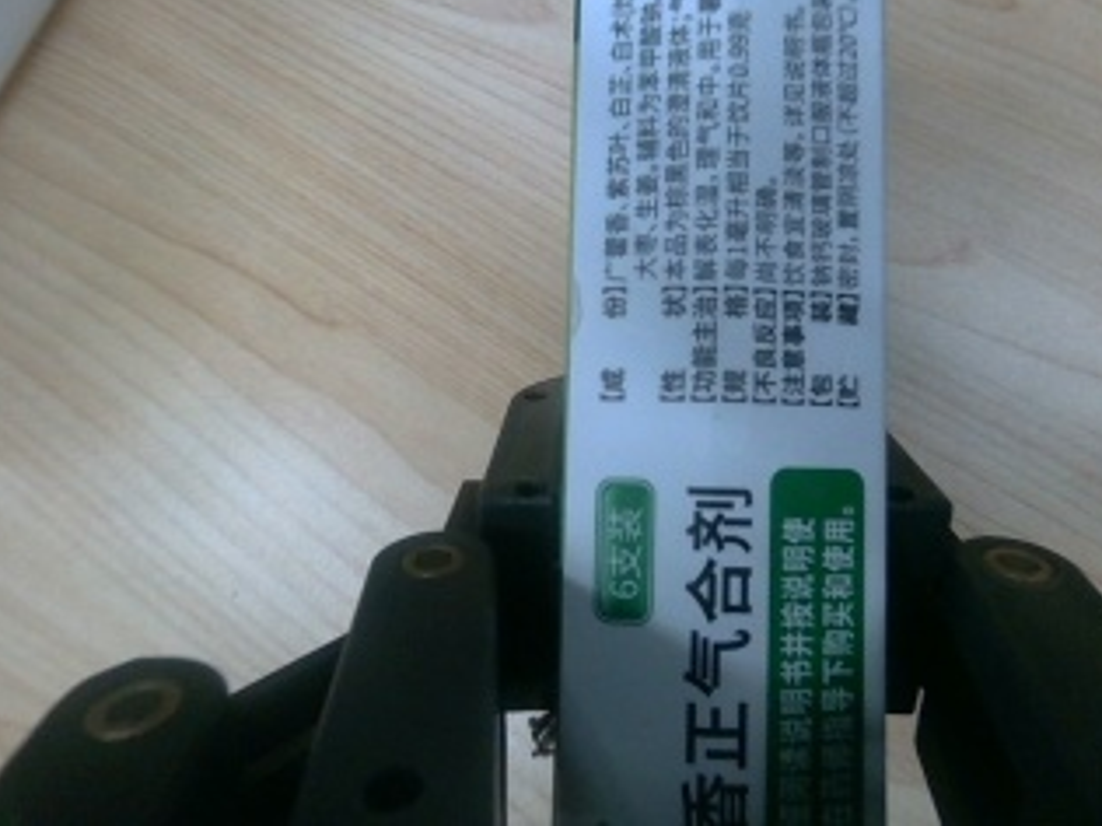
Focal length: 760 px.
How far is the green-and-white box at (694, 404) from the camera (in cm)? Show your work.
True size ≈ 3.0 cm
Opposite edges: (564, 402), (882, 409)
Size in the image = √((882 - 564)² + (409 - 402)²) = 318 px
Depth = focal length · true size / size in the image = 760 · 3.0 / 318 = 7.2 cm
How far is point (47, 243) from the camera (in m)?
0.196
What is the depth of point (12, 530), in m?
0.191
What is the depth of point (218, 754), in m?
0.057
